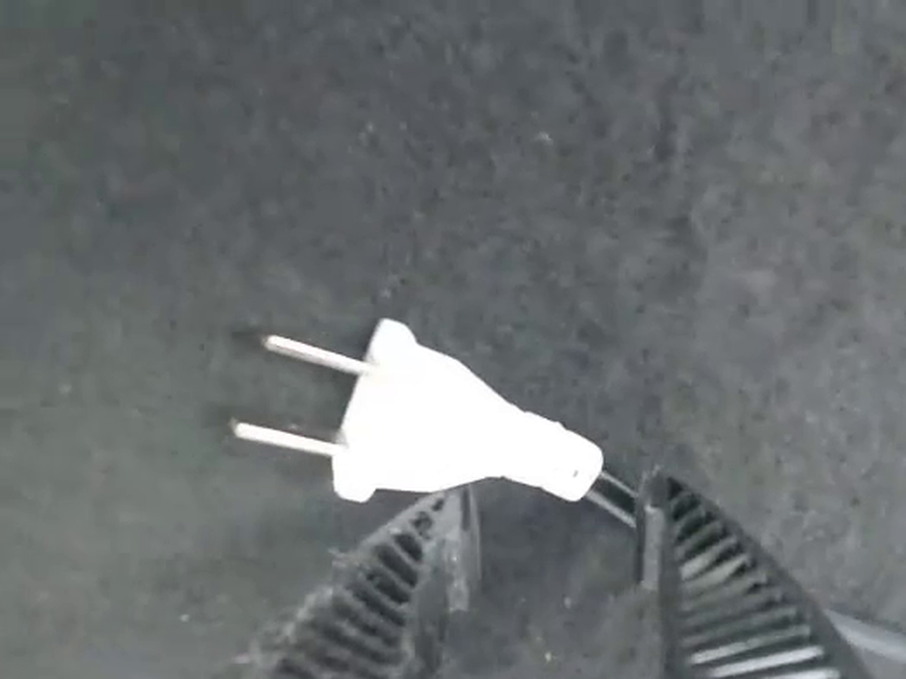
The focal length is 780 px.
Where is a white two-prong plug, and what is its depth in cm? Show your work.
Pixel: (433, 432)
Edge pixels: (381, 489), (457, 361)
Span in pixels = √((457 - 381)² + (489 - 361)²) = 149 px
True span ≈ 2.4 cm
Distance = focal length × true span / span in pixels = 780 × 2.4 / 149 = 12.6 cm
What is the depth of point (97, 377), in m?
0.107
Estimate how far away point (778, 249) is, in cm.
11.7
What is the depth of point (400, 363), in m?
0.114
